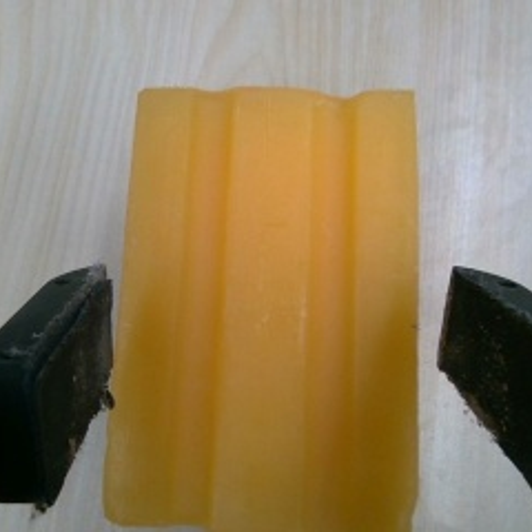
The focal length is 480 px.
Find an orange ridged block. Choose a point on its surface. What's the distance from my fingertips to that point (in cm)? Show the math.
Where the fingertips would meet: pixel (276, 298), depth ≈ 11.4 cm
Orange ridged block: pixel (269, 300), depth ≈ 11.2 cm
Ahead = object depth − fingertip depth = 11.2 − 11.4 = -0.2 cm
Right of the fingertips ≈ -0.2 cm
Down from the fingertips ≈ 0.0 cm
Distance = √(ahead² + right² + down²) = √((-0.2)² + (-0.2)² + 0.0²) = 0.3 cm
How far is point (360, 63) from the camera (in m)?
0.214
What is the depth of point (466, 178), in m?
0.202
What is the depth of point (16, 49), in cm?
22.8
